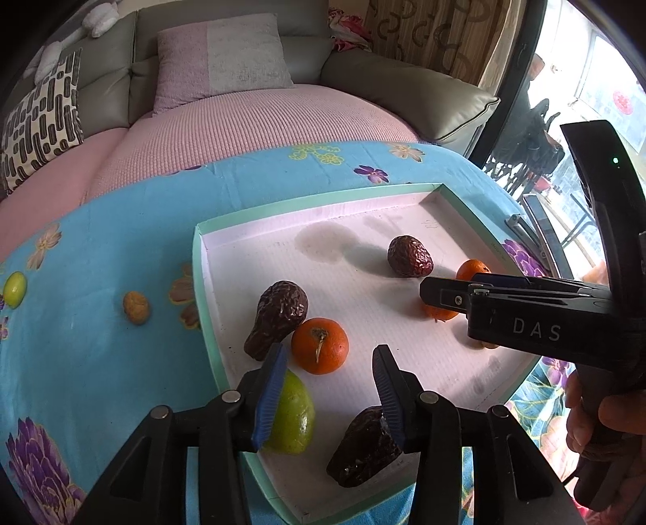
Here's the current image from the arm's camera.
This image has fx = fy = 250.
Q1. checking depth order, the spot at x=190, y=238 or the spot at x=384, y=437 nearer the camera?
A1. spot at x=384, y=437

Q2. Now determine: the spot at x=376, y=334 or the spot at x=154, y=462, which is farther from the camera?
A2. spot at x=376, y=334

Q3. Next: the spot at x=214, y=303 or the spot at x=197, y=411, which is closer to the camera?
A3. spot at x=197, y=411

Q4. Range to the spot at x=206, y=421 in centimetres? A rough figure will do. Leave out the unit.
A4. 6

